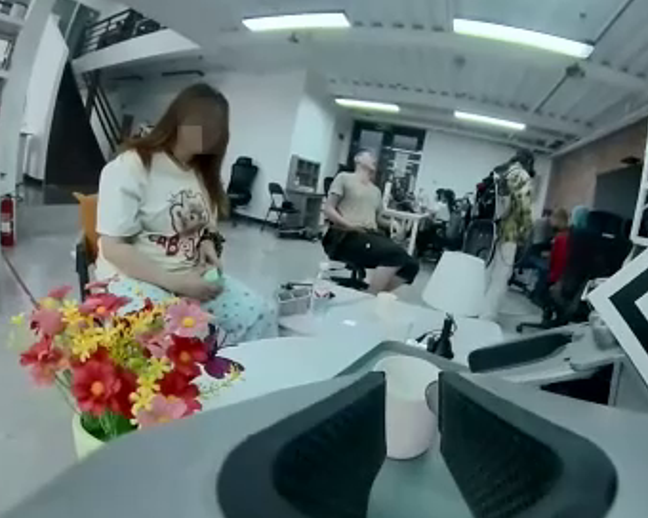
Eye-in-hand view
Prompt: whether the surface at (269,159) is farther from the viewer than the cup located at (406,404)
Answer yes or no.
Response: Yes.

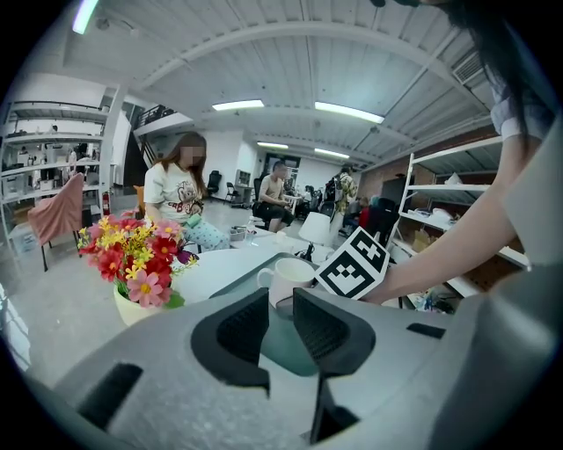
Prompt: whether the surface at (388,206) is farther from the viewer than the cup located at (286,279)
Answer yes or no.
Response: Yes.

